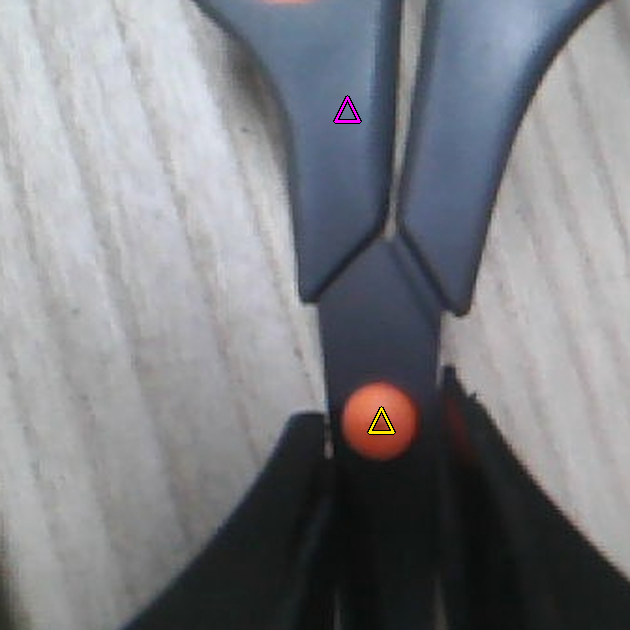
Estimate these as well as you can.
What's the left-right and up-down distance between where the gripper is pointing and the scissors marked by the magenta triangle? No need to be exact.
1 centimetre to the left and 5 centimetres up to line up with the scissors marked by the magenta triangle.
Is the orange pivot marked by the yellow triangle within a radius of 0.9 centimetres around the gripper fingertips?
No
